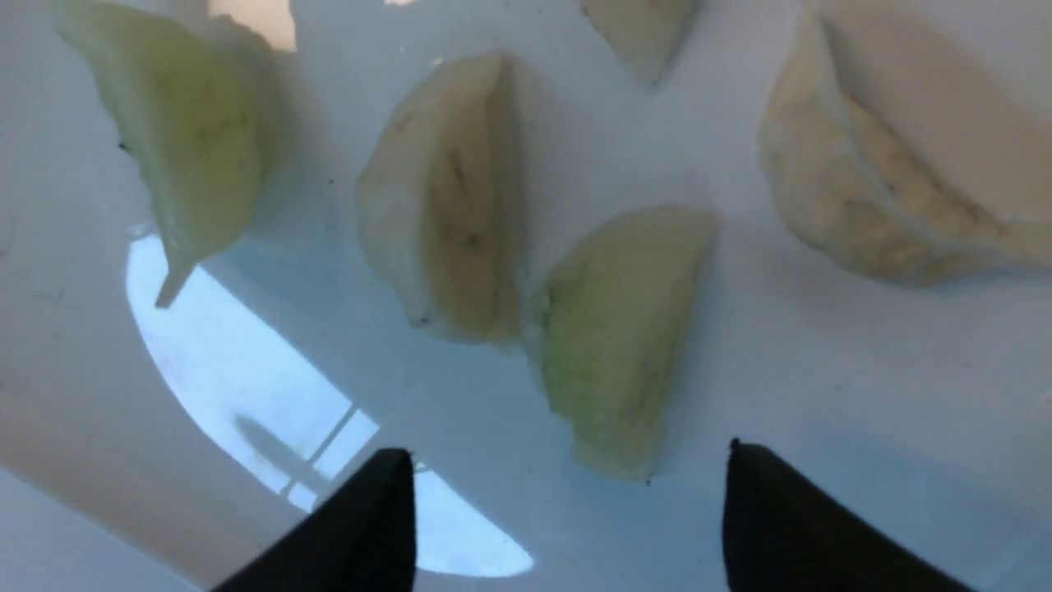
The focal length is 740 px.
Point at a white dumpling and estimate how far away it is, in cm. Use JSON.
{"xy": [436, 198], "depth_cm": 13.0}
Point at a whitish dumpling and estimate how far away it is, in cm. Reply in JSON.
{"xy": [615, 297], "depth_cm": 13.4}
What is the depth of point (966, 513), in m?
0.147
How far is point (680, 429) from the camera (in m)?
0.155
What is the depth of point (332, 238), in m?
0.157
